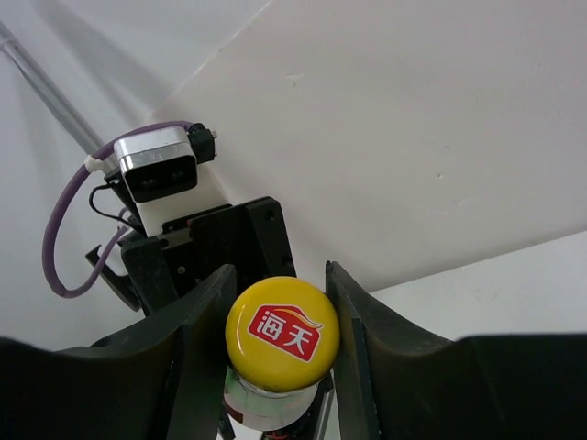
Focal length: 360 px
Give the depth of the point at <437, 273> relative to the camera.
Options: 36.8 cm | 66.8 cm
66.8 cm
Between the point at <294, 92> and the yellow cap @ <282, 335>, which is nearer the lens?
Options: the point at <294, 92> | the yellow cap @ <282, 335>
the yellow cap @ <282, 335>
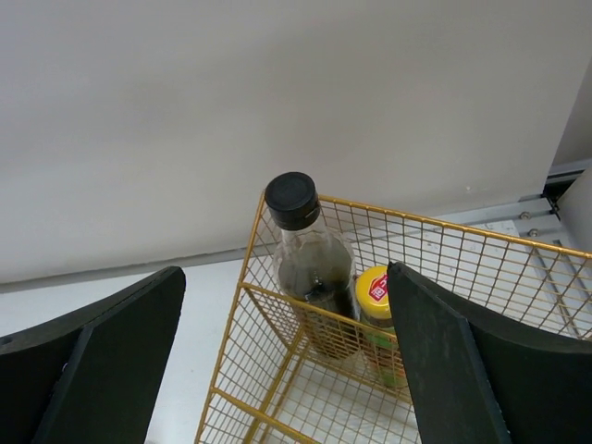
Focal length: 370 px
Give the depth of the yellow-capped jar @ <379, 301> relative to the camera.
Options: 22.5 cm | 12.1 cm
22.5 cm
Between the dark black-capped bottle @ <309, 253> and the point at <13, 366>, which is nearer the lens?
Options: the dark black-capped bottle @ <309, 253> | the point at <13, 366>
the point at <13, 366>
